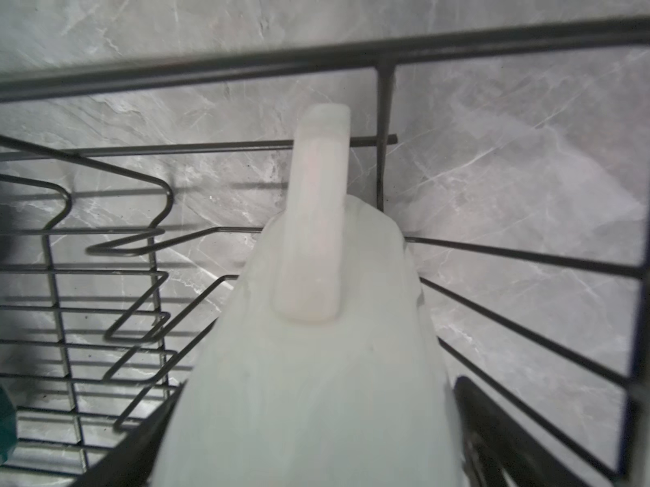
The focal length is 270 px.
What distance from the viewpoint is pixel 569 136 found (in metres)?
0.157

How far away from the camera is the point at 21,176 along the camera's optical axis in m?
0.199

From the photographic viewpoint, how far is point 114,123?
0.607 ft

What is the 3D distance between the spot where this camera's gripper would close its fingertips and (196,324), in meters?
0.144

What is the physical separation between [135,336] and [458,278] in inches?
9.39

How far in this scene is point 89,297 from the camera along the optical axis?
210 millimetres

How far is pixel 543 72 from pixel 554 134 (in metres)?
0.033

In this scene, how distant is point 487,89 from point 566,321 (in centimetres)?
14.6

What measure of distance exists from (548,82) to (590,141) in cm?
4.1

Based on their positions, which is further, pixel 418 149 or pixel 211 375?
pixel 418 149

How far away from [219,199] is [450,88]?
15.9 cm

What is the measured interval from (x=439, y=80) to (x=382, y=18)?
48mm

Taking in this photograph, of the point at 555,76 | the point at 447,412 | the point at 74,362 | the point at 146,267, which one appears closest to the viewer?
the point at 447,412

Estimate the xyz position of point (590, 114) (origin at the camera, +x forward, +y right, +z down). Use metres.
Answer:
(0.154, 0.152, -0.070)

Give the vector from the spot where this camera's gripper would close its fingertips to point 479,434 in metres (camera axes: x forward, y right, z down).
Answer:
(-0.012, 0.047, 0.007)

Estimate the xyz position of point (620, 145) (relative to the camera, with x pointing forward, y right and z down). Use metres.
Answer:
(0.155, 0.171, -0.054)

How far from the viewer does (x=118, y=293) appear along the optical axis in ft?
0.678

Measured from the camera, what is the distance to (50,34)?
0.181 meters

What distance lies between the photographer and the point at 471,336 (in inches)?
7.24

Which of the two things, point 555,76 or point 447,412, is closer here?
point 447,412

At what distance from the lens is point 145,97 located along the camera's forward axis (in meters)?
0.179

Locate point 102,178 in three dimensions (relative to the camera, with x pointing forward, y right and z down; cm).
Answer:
(19.2, -15.7, -4.4)

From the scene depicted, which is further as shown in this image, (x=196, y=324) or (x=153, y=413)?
(x=196, y=324)

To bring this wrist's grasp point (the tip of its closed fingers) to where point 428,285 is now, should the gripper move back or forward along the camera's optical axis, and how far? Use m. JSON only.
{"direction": "forward", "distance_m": 0.085}

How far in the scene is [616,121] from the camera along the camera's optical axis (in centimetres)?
15.3

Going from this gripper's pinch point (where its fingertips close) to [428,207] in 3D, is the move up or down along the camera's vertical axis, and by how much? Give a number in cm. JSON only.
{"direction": "up", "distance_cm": 6.9}

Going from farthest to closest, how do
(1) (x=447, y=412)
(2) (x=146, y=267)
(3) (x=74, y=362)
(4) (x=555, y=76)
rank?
(3) (x=74, y=362) → (2) (x=146, y=267) → (4) (x=555, y=76) → (1) (x=447, y=412)
